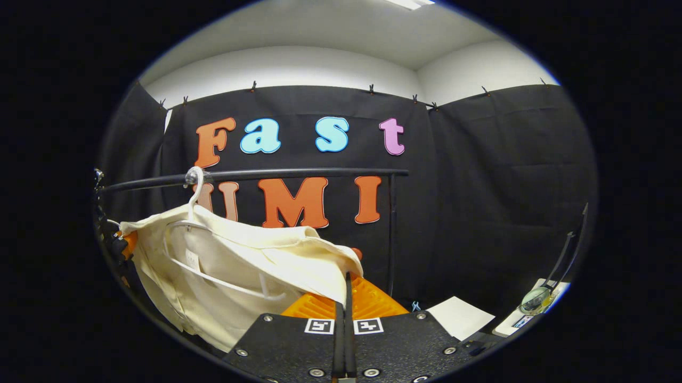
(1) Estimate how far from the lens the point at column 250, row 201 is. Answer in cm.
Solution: 83.8 cm.
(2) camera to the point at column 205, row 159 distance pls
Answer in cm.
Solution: 74.2 cm.
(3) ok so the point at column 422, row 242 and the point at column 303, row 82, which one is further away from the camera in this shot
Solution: The point at column 422, row 242.
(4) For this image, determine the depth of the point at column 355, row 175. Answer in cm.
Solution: 36.0 cm.
